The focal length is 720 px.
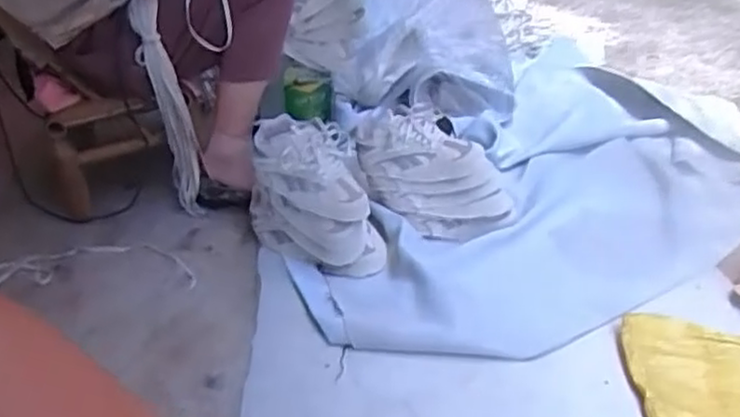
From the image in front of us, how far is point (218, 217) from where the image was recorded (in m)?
1.405

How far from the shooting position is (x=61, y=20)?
3.932ft

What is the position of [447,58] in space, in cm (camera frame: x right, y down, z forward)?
(17.4, -33.9, 162.6)

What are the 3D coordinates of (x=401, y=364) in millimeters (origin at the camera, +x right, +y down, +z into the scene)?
(45, 226, 1053)

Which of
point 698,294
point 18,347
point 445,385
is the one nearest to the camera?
point 18,347

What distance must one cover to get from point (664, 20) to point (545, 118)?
892 mm

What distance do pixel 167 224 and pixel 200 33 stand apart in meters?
0.380

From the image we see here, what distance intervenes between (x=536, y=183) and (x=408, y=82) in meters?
0.393

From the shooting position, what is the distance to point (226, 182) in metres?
1.376

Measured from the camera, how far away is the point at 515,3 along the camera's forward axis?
2.355 meters

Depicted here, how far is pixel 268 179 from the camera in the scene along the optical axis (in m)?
1.203

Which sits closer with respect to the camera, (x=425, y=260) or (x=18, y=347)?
(x=18, y=347)

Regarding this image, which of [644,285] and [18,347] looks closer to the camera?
[18,347]

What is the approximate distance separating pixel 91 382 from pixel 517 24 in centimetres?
186.6

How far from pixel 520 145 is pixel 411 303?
51.7 cm

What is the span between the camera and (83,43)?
1233 mm

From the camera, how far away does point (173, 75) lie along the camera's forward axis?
49.94 inches

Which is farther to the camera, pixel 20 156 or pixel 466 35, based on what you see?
pixel 466 35

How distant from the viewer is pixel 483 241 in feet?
4.152

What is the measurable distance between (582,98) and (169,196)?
91.4cm

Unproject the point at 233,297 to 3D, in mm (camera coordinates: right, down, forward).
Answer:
(-232, 150, 1219)

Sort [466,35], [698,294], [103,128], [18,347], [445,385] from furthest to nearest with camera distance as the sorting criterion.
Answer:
1. [466,35]
2. [103,128]
3. [698,294]
4. [445,385]
5. [18,347]

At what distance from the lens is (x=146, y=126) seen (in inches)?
53.51
